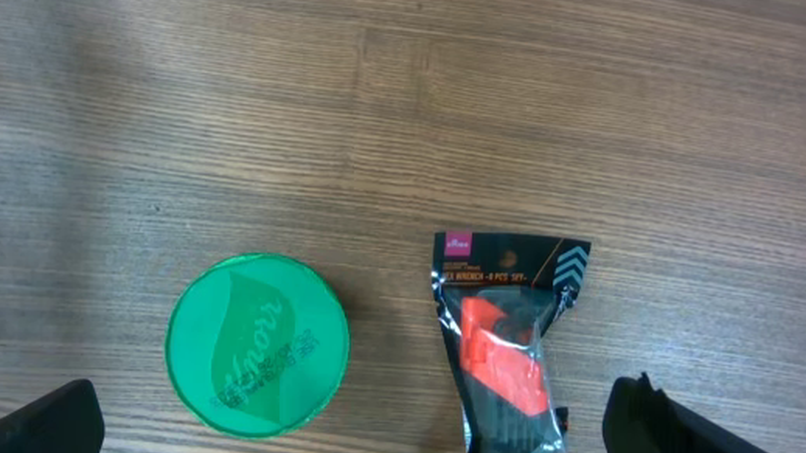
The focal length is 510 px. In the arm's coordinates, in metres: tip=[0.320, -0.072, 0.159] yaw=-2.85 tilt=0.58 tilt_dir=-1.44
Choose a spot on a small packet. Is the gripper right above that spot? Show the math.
Small packet: pixel (507, 275)
Going straight down, the gripper lands at: (327, 351)
Error right in the image ~ 0.099 m
Error up in the image ~ 0.031 m
Image right, in the arm's axes = (cos(yaw), sin(yaw)) = (cos(-2.85), sin(-2.85)) = (-0.958, -0.287)
Image up, in the arm's axes = (-sin(yaw), cos(yaw)) = (0.287, -0.958)
Move = error right * image right + error up * image up = 0.099 * (-0.958, -0.287) + 0.031 * (0.287, -0.958) = (-0.086, -0.058) m
New position = tip + move = (0.320, -0.072) + (-0.086, -0.058) = (0.234, -0.130) m
Length of the move = sqrt((-0.086)**2 + (-0.058)**2) = 0.104 m
Lined up (within 0.02 m)? 0.104 >= 0.02, so no
